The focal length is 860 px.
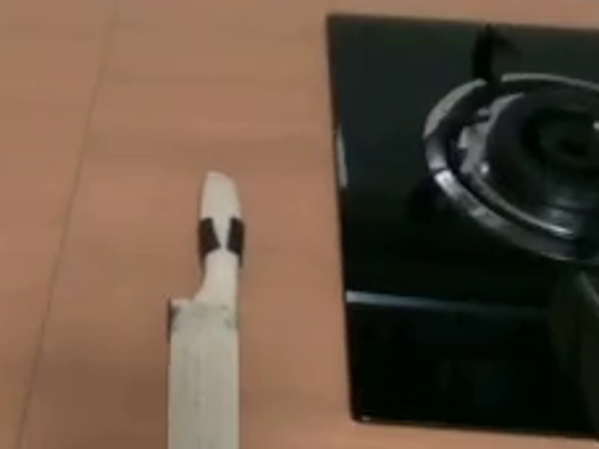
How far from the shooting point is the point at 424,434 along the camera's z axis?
1.581 feet

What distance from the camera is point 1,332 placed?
1.615 feet

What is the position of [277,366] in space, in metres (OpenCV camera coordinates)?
(-0.014, 0.084, 0.500)

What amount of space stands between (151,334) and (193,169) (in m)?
0.148

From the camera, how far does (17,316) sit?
0.501 meters

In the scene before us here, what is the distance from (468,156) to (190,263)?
8.71 inches

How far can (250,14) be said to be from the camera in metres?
0.746

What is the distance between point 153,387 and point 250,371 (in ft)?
0.190

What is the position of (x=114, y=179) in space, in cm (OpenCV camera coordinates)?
(-13.1, -3.1, 59.1)

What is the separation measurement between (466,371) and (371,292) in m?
0.076

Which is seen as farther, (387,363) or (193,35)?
(193,35)

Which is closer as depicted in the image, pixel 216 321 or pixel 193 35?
pixel 216 321

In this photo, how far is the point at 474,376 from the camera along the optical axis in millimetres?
513

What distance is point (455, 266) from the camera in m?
0.571

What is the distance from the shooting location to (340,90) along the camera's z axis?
68.1cm

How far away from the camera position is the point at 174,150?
619mm

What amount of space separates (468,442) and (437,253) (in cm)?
13.9

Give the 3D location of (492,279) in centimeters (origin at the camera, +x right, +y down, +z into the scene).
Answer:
(12.0, 3.7, 56.6)

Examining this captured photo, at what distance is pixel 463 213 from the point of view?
60.3cm

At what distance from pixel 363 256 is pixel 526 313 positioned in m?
0.106
